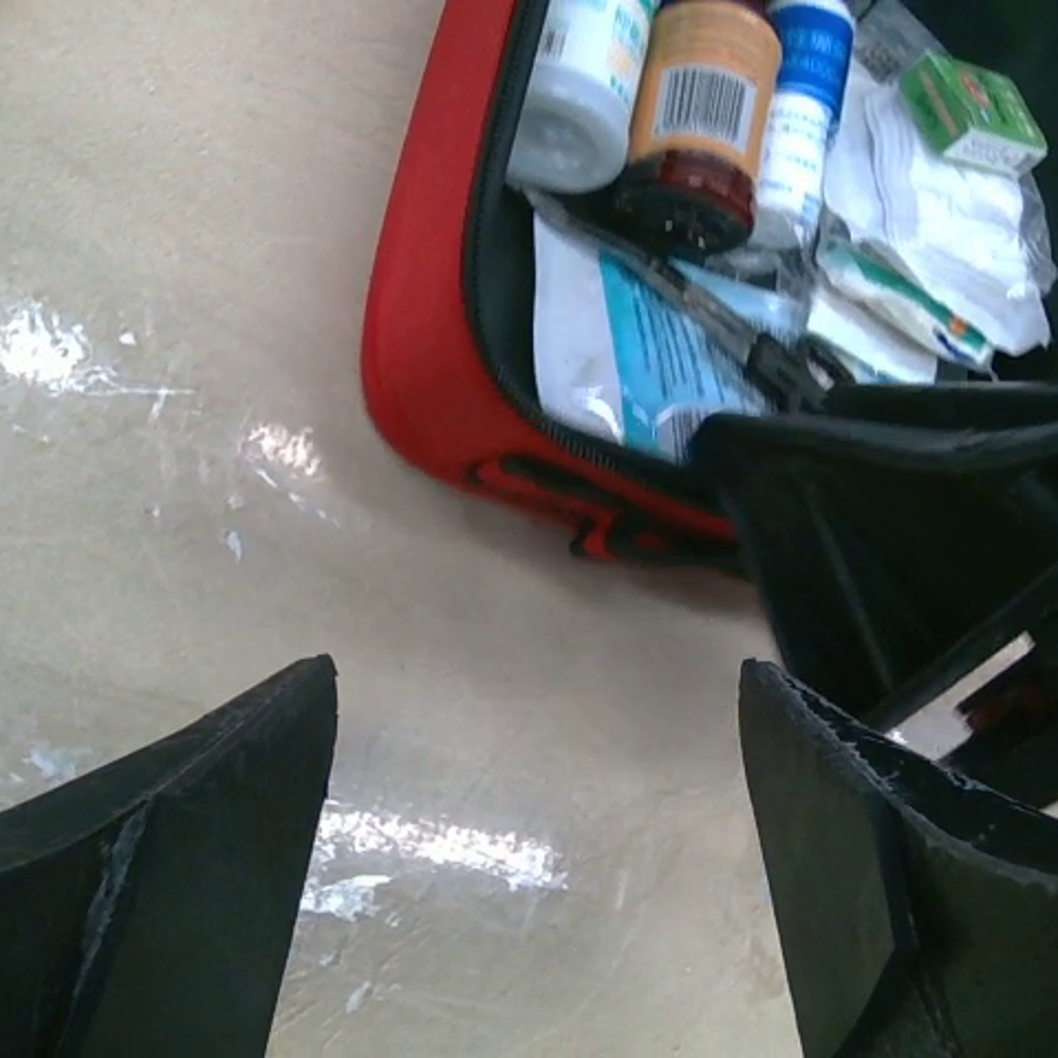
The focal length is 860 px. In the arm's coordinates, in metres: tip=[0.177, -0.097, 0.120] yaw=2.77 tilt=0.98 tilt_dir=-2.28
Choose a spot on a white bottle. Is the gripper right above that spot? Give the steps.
White bottle: pixel (576, 120)
Going straight down, the gripper lands at: (377, 640)
Gap right in the image ≈ 0.042 m
Gap up in the image ≈ 0.144 m
Image right, in the arm's axes = (cos(yaw), sin(yaw)) = (cos(2.77), sin(2.77)) = (-0.932, 0.363)
Image up, in the arm's axes = (-sin(yaw), cos(yaw)) = (-0.363, -0.932)
Move = gap right * image right + gap up * image up = 0.042 * (-0.932, 0.363) + 0.144 * (-0.363, -0.932) = (-0.091, -0.119) m
Target = tip + move = (0.177, -0.097) + (-0.091, -0.119) = (0.086, -0.216) m
Distance to move = sqrt((-0.091)^2 + (-0.119)^2) = 0.150 m
Lined up (within 0.02 m)? 0.150 >= 0.02, so no
